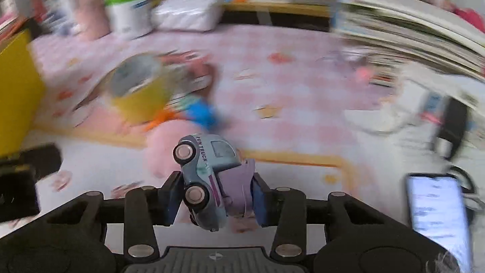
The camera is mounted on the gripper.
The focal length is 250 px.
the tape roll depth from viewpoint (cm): 27.8
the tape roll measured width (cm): 7.5
